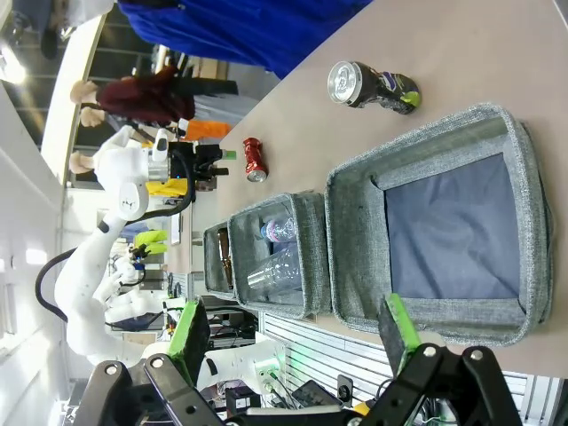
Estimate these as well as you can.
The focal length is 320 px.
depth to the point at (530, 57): 252 mm
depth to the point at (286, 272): 604 mm
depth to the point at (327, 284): 531 mm
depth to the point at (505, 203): 292 mm
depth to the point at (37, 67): 3427 mm
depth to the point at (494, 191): 305 mm
